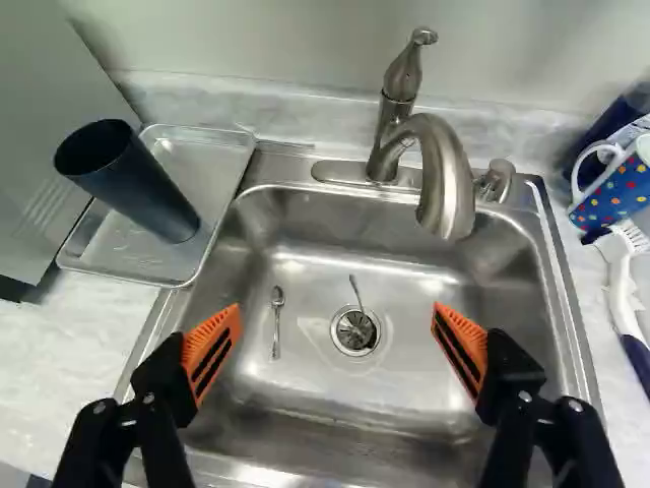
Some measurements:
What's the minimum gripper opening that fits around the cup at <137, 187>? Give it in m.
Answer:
0.083 meters
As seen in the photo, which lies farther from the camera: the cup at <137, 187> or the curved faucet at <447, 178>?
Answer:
the cup
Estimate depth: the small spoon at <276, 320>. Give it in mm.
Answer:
554 millimeters
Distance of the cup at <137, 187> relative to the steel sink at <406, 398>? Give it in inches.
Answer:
22.4 inches
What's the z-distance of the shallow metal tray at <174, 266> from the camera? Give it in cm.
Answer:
38.1 centimeters
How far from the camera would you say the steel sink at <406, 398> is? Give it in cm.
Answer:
49.0 centimeters
